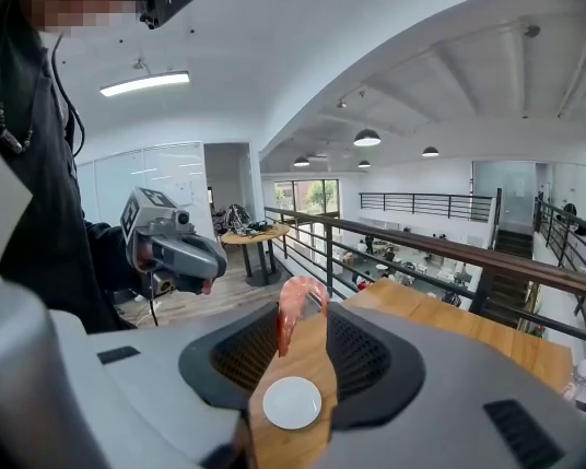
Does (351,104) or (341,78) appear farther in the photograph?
(351,104)

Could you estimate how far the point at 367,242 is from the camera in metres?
7.562

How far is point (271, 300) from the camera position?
186.2 cm

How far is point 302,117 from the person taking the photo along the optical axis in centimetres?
155.8

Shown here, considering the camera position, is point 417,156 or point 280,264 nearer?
point 280,264

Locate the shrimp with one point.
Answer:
(290,316)

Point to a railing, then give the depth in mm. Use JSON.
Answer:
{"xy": [445, 250], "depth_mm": 566}

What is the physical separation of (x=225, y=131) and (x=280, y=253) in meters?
2.415

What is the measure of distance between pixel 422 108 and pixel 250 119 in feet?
13.817

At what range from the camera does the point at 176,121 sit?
2.155 m

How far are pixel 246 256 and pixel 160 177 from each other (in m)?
1.995

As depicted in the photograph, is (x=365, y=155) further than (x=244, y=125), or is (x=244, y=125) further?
(x=365, y=155)

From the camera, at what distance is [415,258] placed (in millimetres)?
6281

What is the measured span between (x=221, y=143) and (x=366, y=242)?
7281 mm

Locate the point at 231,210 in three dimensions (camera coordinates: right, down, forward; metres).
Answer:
(-0.830, -0.318, 2.144)

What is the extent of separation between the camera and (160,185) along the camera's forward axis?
2.309 metres

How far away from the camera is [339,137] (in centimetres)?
516.8

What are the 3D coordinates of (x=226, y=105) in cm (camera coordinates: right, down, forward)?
(-122.0, -230.8, 241.7)

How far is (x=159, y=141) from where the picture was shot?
6.957ft

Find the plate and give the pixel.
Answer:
(293, 401)
